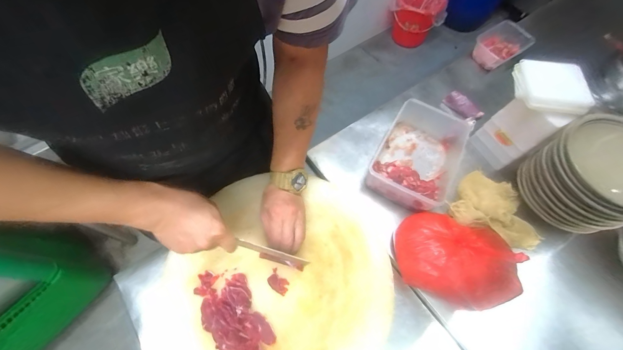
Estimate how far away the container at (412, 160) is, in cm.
65.3
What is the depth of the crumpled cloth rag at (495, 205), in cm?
62.5
